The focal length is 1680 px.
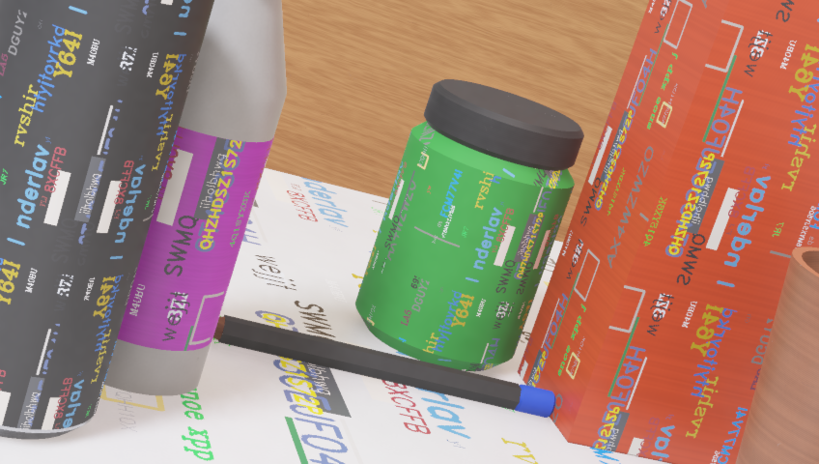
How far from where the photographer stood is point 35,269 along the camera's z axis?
0.427 metres

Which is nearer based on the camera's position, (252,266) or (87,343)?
(87,343)

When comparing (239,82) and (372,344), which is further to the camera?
(372,344)

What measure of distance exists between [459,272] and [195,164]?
0.142 meters

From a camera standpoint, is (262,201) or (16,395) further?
(262,201)

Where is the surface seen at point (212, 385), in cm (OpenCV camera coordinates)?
(-6.1, 4.8, 52.5)

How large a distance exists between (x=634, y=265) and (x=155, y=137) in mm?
193

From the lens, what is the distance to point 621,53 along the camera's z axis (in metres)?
3.187

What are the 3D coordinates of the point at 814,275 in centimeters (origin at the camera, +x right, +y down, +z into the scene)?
(11.9, 1.3, 49.2)

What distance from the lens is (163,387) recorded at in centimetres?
50.3

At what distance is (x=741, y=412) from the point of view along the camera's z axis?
58.7 centimetres

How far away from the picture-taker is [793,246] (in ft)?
1.872

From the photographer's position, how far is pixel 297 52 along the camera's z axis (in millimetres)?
3271

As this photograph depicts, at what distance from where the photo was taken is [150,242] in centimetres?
48.7

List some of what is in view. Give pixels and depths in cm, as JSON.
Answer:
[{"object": "pencil", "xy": [383, 365], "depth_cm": 57.2}]

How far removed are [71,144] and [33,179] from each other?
1.3cm

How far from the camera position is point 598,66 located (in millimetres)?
3198

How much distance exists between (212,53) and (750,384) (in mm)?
230
